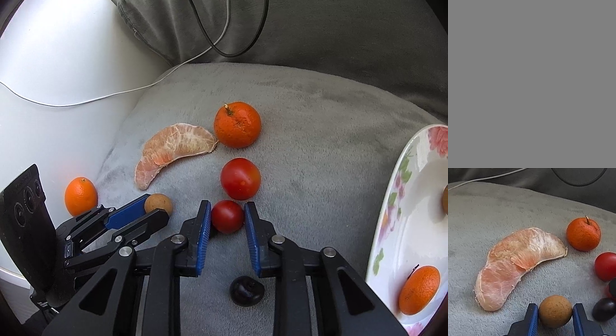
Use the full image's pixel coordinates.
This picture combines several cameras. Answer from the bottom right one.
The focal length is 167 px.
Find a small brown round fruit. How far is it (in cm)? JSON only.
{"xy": [555, 311], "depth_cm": 11.6}
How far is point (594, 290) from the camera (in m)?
0.164
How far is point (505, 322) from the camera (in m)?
0.119
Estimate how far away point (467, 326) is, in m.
0.107
